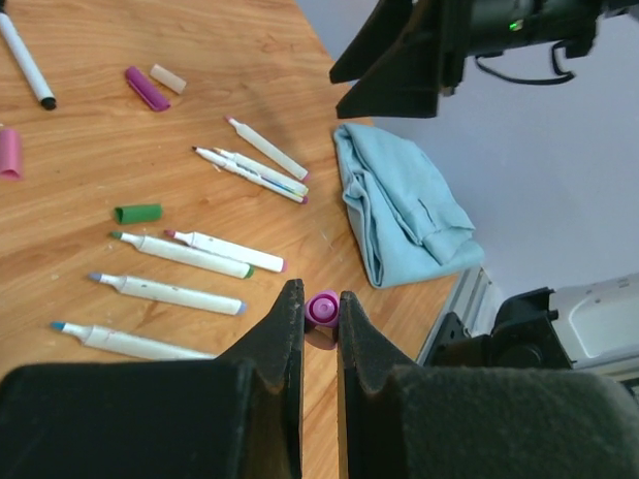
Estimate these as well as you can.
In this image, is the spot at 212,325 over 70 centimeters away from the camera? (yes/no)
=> no
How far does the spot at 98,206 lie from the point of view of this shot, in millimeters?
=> approx. 276 millimeters
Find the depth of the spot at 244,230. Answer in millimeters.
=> approx. 362 millimeters
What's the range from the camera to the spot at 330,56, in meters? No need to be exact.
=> approx. 0.67 meters
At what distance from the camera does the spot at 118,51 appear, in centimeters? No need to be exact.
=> approx. 35 centimeters
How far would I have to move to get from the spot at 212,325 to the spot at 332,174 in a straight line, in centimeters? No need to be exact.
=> approx. 28 centimeters
